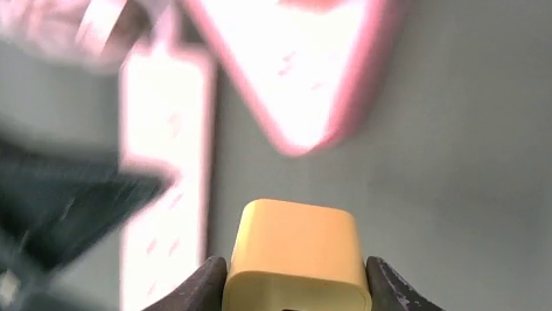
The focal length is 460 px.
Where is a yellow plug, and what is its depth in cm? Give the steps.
Position in the image: (295, 285)
Opposite edges: (230, 266), (366, 286)
Span in pixels = sqrt((366 - 230)**2 + (286 - 266)**2) = 137 px
Actual span ~ 3.8 cm
Distance from the camera = focal length * actual span / span in pixels = 460 * 3.8 / 137 = 12.8 cm
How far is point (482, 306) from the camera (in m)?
0.20
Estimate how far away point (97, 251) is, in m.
0.37
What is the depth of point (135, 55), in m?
0.24
